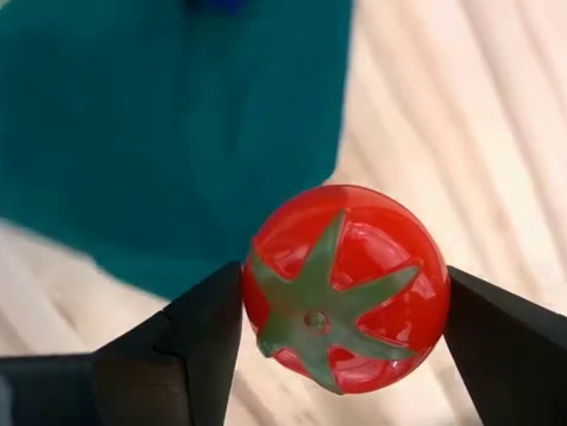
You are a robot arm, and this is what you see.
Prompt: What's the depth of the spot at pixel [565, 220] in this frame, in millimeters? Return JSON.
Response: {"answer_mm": 247}

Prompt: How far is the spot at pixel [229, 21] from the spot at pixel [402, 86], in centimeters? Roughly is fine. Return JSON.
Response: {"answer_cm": 11}

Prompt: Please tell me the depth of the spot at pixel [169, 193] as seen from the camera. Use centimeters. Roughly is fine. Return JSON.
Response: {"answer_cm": 26}

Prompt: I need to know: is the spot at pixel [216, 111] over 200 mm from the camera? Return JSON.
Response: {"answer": true}

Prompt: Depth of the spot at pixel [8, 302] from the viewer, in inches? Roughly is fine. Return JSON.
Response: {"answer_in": 12}

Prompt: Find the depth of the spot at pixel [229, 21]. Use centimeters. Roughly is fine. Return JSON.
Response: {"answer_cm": 23}

